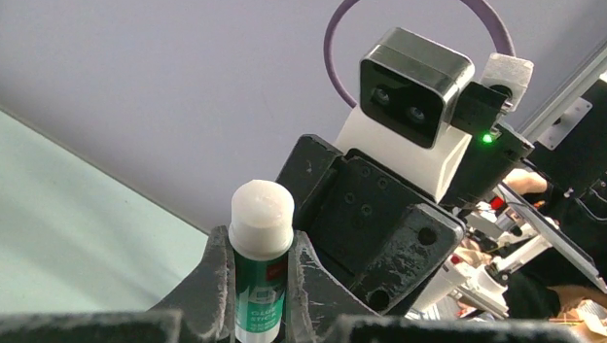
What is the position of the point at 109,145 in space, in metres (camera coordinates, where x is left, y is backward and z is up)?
(0.440, -0.917, 0.059)

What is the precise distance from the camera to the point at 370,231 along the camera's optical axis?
20.3cm

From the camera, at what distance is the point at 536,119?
0.801 metres

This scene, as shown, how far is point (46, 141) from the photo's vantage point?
83.0 centimetres

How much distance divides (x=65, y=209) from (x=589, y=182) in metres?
1.016

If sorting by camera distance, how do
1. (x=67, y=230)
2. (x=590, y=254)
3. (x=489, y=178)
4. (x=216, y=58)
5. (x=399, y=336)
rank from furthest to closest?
1. (x=590, y=254)
2. (x=216, y=58)
3. (x=67, y=230)
4. (x=489, y=178)
5. (x=399, y=336)

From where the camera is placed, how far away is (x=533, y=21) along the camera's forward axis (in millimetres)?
754

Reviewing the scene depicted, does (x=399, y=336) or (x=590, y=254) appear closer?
(x=399, y=336)

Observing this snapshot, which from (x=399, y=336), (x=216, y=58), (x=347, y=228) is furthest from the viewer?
(x=216, y=58)

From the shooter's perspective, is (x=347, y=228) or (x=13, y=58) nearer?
(x=347, y=228)

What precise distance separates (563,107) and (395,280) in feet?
2.462

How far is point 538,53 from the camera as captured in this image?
77.4 cm

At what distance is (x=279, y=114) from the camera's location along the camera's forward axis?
0.857 meters

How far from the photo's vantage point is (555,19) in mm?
751

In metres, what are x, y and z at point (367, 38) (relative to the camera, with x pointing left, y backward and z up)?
(-0.114, -0.785, 0.243)

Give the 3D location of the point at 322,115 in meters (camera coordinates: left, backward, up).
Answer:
(-0.036, -0.850, 0.112)

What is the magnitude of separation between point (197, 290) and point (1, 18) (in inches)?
39.84

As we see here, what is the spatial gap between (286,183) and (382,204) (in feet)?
0.156

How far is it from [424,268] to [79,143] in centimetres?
93.6

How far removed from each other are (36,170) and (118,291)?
0.304 metres

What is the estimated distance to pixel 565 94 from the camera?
77.6 centimetres

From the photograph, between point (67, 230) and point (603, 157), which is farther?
point (603, 157)

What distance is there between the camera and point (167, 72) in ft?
2.763
